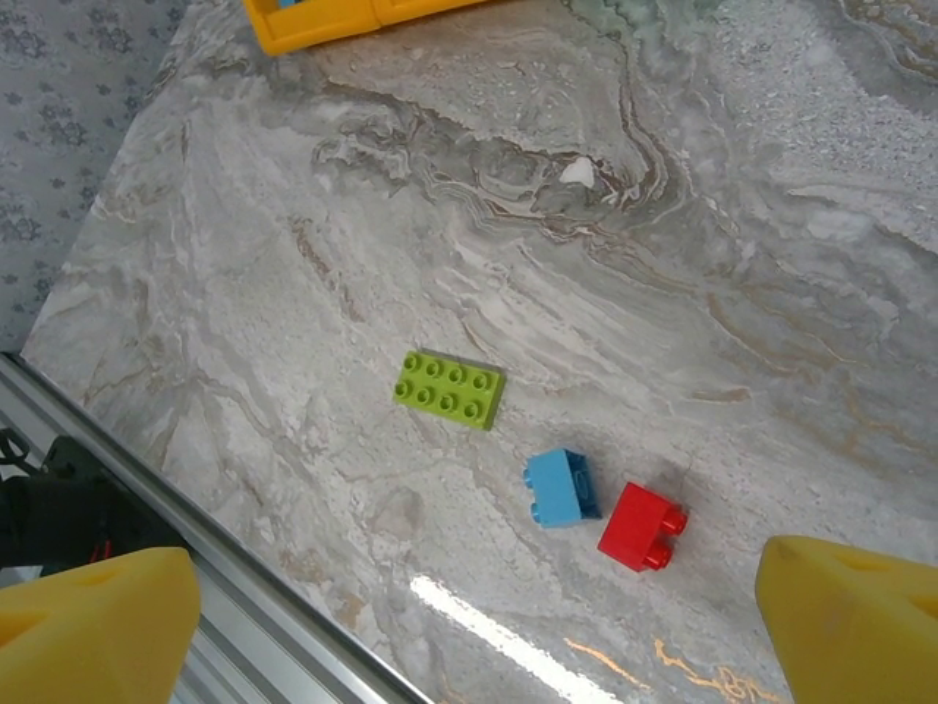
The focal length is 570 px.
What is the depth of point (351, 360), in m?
0.372
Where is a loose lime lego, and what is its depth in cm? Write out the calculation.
Pixel: (449, 390)
Edge pixels: (440, 415), (458, 360)
Size in pixels = √((458 − 440)² + (415 − 360)²) = 58 px
Real size ≈ 3.3 cm
Distance = focal length × real size ÷ size in pixels = 570 × 3.3 ÷ 58 = 32.4 cm
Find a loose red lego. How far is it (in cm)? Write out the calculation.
Pixel: (641, 527)
Edge pixels: (626, 567), (661, 494)
Size in pixels = √((661 − 626)² + (567 − 494)²) = 81 px
Real size ≈ 3.3 cm
Distance = focal length × real size ÷ size in pixels = 570 × 3.3 ÷ 81 = 23.2 cm
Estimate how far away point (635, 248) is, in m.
0.300
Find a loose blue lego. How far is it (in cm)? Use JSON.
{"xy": [562, 487], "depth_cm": 25.3}
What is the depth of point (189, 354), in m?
0.454
